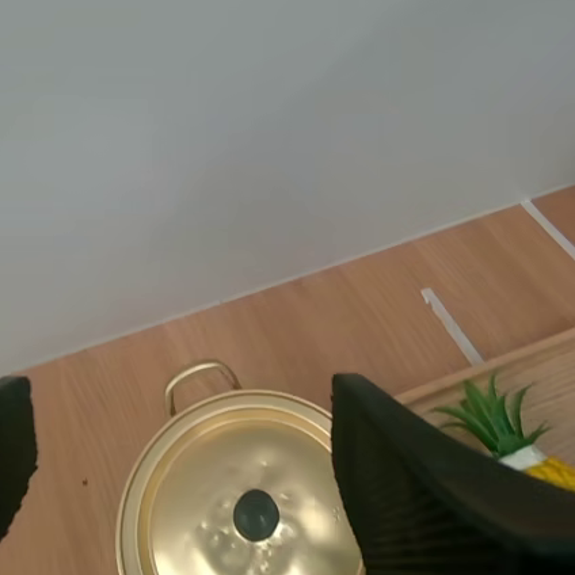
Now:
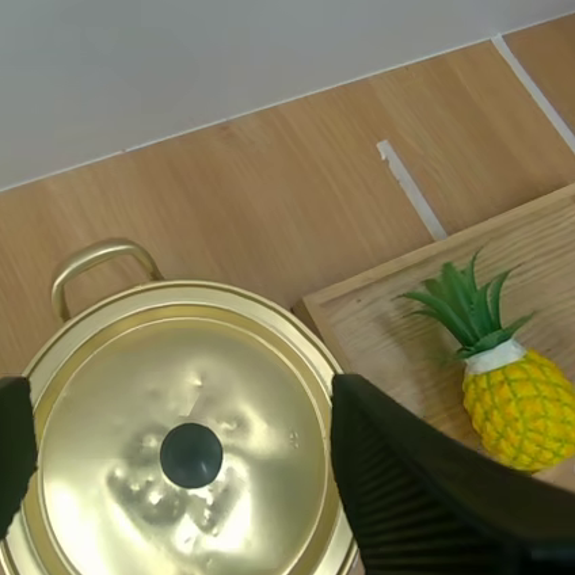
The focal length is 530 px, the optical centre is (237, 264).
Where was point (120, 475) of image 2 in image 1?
[204, 528]
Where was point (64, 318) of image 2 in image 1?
[172, 414]
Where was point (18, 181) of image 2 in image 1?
[146, 324]
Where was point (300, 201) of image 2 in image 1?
[356, 337]
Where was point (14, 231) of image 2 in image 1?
[141, 360]
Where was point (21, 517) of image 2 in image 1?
[135, 553]
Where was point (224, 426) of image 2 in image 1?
[281, 496]
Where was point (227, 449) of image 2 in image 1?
[282, 514]
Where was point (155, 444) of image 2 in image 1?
[230, 505]
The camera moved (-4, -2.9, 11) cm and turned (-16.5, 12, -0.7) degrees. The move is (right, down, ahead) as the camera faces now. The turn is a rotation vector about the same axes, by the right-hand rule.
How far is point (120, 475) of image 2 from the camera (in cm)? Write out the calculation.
Same point in image 1: (204, 528)
Lens distortion: small
Without the rotation = (204, 528) rotated by (16.5, -12, 0.7) degrees = (95, 361)
Parallax in y = 361 - 475 = -114 px
Pixels from centre = 361 - 264 = 97 px
Depth = (focal length * move down - pixels from centre * move ahead) / parallax = (530 * (-2.9) - 97 * 11) / (-114) = (-1537 - 1067) / (-114) = -2604 / (-114) = 22.8 cm
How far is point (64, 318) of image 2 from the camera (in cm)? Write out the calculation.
Same point in image 1: (172, 414)
Lens distortion: small
Without the rotation = (172, 414) rotated by (16.5, -12, 0.7) degrees = (58, 259)
Parallax in y = 259 - 318 = -59 px
Pixels from centre = 259 - 264 = -5 px
Depth = (focal length * move down - pixels from centre * move ahead) / parallax = (530 * (-2.9) - (-5) * 11) / (-59) = (-1537 - (-55)) / (-59) = -1482 / (-59) = 25.1 cm
